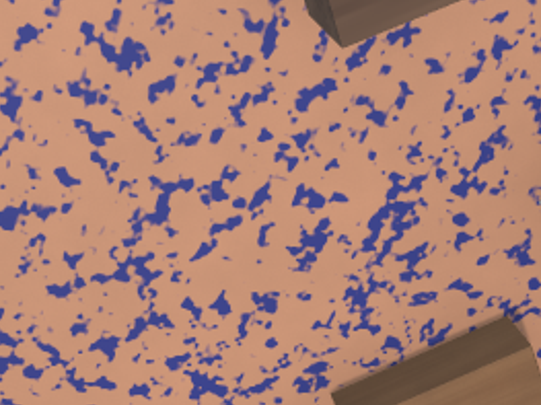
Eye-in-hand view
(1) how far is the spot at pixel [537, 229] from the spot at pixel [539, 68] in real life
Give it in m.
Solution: 0.074
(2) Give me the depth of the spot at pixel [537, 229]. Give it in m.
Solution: 0.390
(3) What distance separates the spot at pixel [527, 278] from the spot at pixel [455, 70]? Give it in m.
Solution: 0.110
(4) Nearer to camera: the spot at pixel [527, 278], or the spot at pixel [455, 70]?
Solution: spot at pixel [455, 70]
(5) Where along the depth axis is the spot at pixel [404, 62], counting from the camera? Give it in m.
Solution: 0.342
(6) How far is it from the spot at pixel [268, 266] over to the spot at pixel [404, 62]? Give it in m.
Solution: 0.100
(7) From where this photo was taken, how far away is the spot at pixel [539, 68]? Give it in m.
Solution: 0.356
